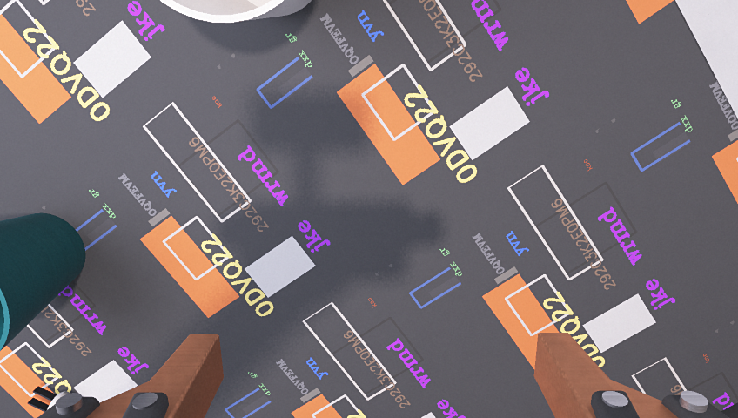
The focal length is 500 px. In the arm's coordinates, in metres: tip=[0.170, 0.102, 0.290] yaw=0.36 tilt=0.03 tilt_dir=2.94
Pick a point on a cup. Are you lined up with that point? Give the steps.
Cup: pixel (34, 267)
Where the gripper would land: (384, 173)
Gap right in the picture ~ -0.218 m
Gap up in the picture ~ -0.046 m
Picture right, in the arm's axes = (cos(yaw), sin(yaw)) = (cos(0.36), sin(0.36)) = (0.936, 0.352)
Picture up, in the arm's axes = (-sin(yaw), cos(yaw)) = (-0.352, 0.936)
Move = gap right * picture right + gap up * picture up = -0.218 * (0.936, 0.352) + (-0.046) * (-0.352, 0.936) = (-0.188, -0.120) m
Target = tip + move = (0.170, 0.102) + (-0.188, -0.120) = (-0.018, -0.018) m
Distance to move = sqrt((-0.188)**2 + (-0.120)**2) = 0.223 m
Lined up (within 0.02 m)? 0.223 >= 0.02, so no
